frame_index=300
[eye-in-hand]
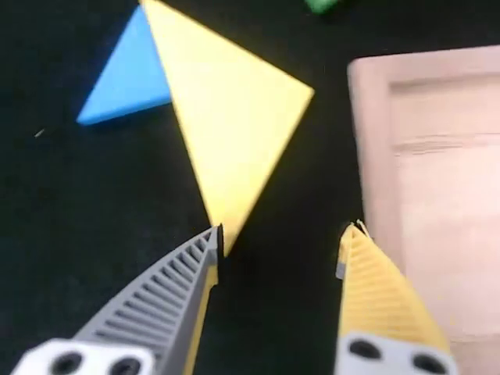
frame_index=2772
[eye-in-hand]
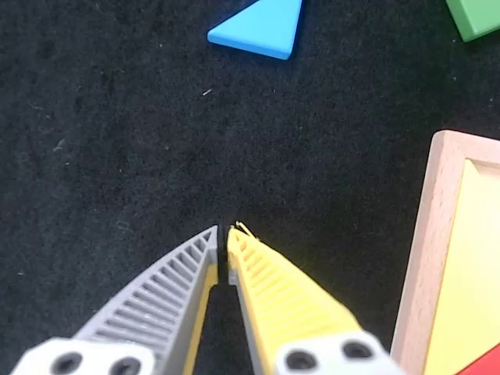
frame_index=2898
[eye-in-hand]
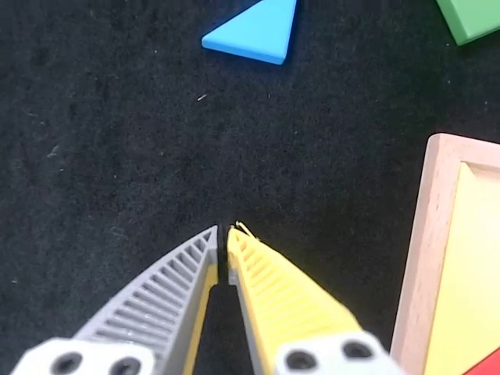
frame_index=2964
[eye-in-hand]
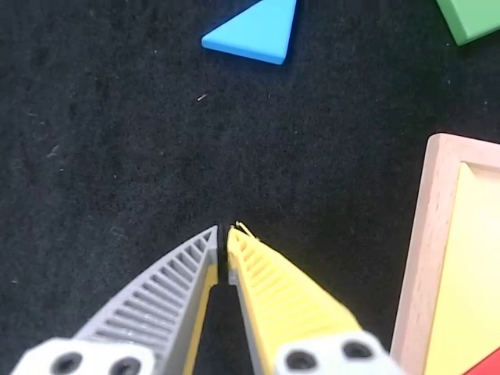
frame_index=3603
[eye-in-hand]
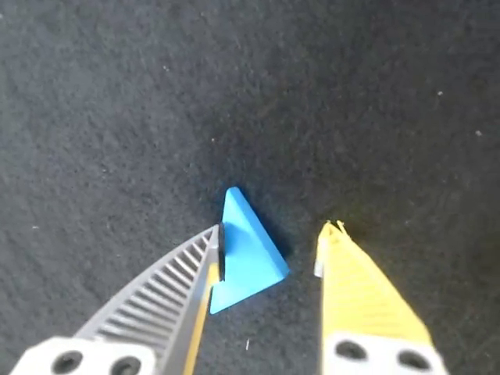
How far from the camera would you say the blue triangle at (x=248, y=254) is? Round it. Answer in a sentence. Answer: The blue triangle at (x=248, y=254) lies at roughly 11 centimetres from the camera.
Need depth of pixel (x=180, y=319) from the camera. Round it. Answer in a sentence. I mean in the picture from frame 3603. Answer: Measured from the camera, pixel (x=180, y=319) is 8 centimetres away.
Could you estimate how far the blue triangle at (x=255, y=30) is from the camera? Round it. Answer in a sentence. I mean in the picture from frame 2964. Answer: Relative to the camera, the blue triangle at (x=255, y=30) sits at a depth of 14 centimetres.
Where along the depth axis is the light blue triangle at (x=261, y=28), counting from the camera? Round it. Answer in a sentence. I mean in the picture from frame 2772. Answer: The light blue triangle at (x=261, y=28) sits 14 centimetres from the camera.
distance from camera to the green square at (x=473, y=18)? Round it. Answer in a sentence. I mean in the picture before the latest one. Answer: The distance from the camera to the green square at (x=473, y=18) is 15 centimetres.
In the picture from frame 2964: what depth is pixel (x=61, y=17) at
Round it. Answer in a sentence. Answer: The depth at pixel (x=61, y=17) is 14 centimetres.
